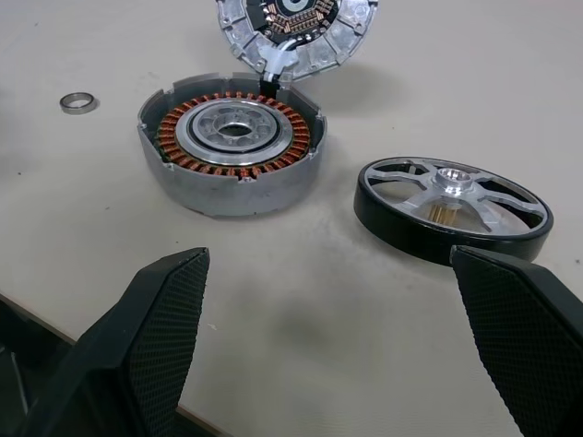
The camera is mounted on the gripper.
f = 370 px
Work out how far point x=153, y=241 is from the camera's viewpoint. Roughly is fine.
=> 17 centimetres
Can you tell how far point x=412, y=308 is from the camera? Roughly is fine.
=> 15 centimetres
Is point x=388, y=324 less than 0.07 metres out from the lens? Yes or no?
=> no
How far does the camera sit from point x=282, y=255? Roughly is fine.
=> 17 centimetres
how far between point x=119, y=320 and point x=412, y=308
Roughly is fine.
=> 12 centimetres
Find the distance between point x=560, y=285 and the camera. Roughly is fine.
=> 7 centimetres
